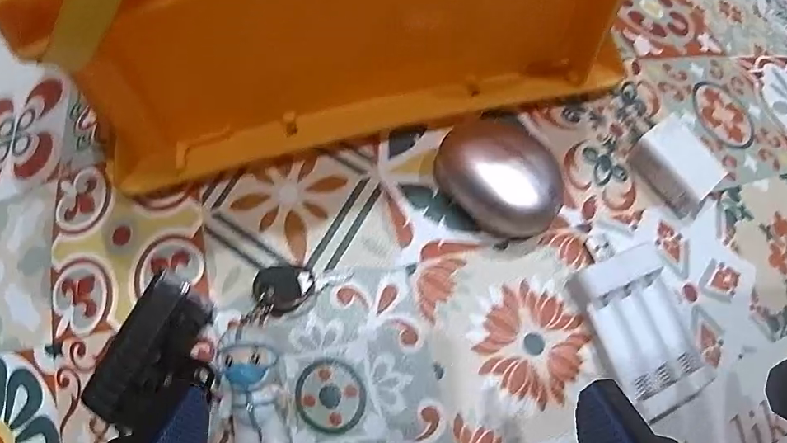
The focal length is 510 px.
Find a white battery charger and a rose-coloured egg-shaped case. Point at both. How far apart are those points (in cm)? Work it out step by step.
White battery charger: pixel (646, 340), depth ~ 20.9 cm
Rose-coloured egg-shaped case: pixel (497, 176), depth ~ 21.8 cm
Gap in the image plane ~ 10.2 cm
Depth gap = 21.8 - 20.9 = 0.9 cm
Total distance = sqrt(gap in the image plane**2 + depth gap**2) = sqrt(10.2**2 + 0.9**2) = 10.2 cm
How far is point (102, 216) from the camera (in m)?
0.240
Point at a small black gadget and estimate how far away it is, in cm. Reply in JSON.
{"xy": [149, 351], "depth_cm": 18.6}
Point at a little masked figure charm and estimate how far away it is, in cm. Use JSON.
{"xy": [253, 396], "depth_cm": 18.9}
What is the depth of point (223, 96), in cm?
21.1
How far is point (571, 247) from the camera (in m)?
0.235
